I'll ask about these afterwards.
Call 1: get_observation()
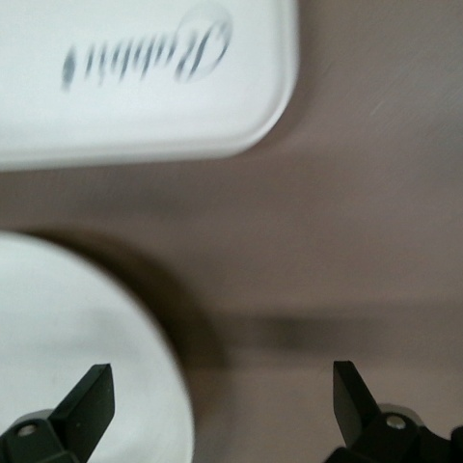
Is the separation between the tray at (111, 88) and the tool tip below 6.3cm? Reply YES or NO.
NO.
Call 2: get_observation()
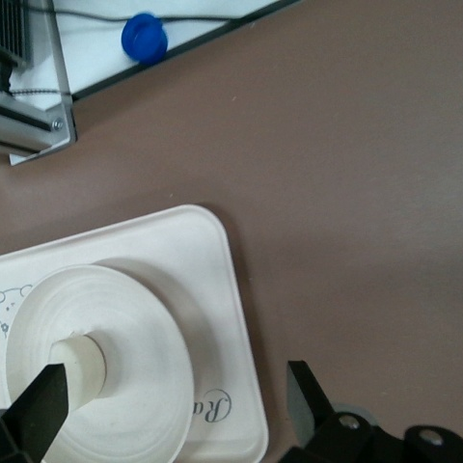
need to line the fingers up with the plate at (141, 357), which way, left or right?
Left.
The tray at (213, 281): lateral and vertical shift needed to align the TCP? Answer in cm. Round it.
Right 2cm; up 0cm.
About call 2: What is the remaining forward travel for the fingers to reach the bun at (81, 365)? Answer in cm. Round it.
16cm.
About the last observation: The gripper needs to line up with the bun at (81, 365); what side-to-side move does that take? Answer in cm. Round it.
Left 9cm.
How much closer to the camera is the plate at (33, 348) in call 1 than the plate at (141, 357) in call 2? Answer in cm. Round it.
11cm.
